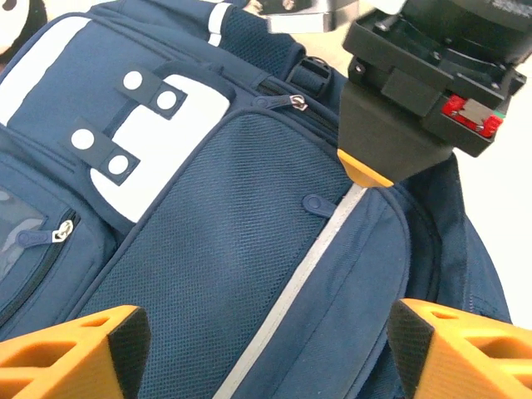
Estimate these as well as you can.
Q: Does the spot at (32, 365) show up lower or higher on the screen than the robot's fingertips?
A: Lower
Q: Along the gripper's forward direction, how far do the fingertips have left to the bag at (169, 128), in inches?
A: 6.6 in
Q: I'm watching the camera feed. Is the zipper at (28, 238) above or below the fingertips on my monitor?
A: Above
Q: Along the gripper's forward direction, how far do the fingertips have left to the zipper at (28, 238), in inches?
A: 4.8 in
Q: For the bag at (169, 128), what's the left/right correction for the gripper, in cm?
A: Left by 7.1 cm
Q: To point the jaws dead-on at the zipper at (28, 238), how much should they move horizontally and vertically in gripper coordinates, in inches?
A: Left by 6.7 in, then down by 2.2 in
